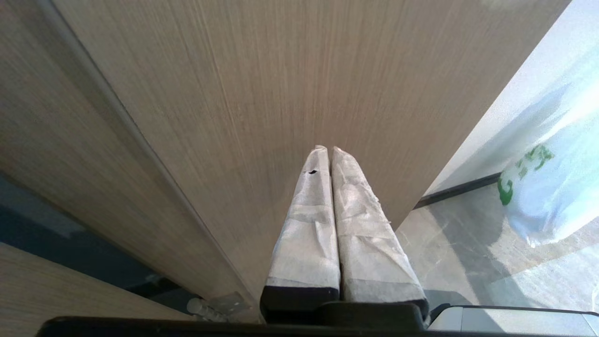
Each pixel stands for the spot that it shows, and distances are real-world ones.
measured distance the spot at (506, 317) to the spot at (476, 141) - 339 mm
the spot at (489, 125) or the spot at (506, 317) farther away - the spot at (489, 125)
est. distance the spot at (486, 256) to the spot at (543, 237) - 139 mm
